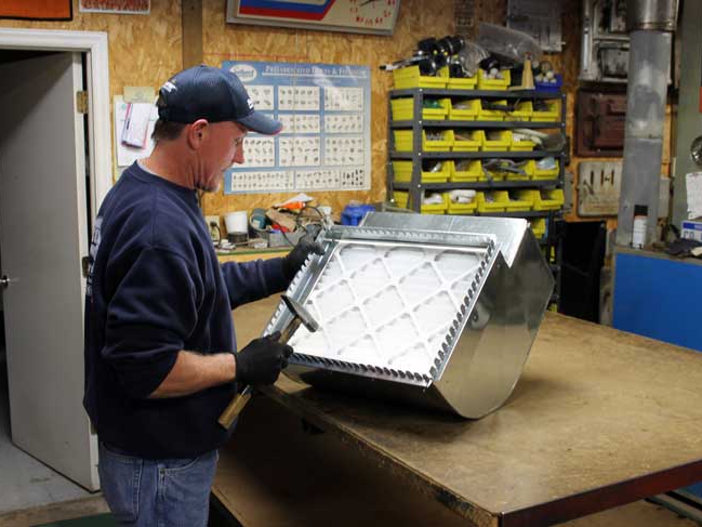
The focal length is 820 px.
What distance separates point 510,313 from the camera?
1689 mm

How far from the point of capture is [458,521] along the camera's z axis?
7.29 feet

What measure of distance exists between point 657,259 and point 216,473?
203 cm

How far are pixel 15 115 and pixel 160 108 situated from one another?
245cm

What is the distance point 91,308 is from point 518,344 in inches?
34.9

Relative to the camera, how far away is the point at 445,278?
1.74 metres

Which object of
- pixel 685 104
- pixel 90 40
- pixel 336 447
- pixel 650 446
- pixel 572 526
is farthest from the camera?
pixel 685 104

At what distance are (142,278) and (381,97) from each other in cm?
285

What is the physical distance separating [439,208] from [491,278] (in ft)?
8.02

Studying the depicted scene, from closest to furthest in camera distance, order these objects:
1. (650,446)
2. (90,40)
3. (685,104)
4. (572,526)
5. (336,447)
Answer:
(650,446) < (572,526) < (336,447) < (90,40) < (685,104)

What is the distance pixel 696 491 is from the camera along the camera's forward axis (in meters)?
3.16

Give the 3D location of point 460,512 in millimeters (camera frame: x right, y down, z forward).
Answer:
(177, 402, 1321)

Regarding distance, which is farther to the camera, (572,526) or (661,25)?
(661,25)

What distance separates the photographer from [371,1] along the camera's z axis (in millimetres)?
3945

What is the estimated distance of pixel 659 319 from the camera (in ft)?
11.3

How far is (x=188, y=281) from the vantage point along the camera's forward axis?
1.49 meters

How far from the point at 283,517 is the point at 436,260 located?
0.93 m

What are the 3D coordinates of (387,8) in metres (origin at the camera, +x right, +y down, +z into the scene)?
(0.18, -1.25, 3.99)

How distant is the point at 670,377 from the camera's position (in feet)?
6.35

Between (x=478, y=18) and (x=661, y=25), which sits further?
(x=478, y=18)

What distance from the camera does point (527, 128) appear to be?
4269 mm

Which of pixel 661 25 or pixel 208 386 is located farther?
pixel 661 25

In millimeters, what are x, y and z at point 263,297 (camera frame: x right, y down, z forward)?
(-221, 85, 2062)
